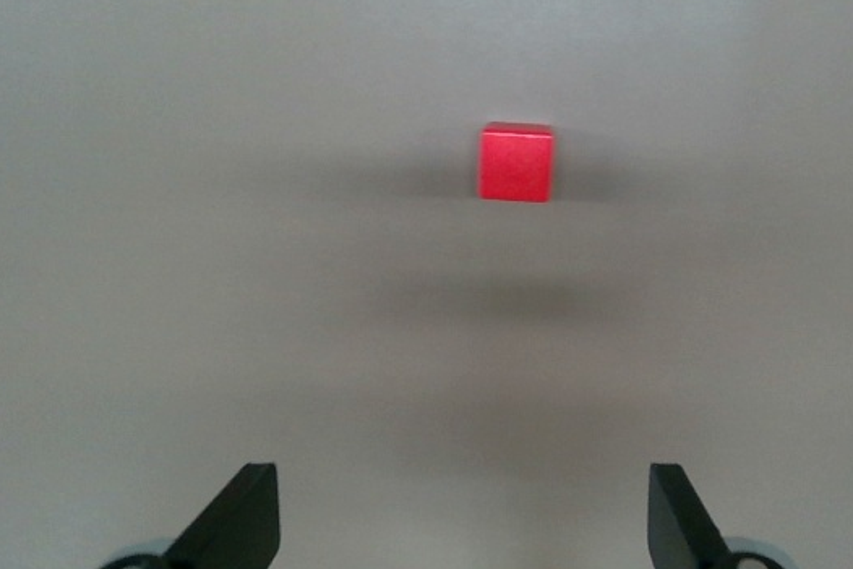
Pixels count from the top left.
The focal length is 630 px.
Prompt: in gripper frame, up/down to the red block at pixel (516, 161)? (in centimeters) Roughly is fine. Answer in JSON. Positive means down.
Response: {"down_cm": -9}

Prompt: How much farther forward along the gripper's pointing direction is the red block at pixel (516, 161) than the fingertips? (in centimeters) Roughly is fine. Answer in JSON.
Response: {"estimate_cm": 28}

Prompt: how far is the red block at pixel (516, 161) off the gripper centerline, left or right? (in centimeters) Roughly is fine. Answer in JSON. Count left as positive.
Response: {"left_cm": -2}

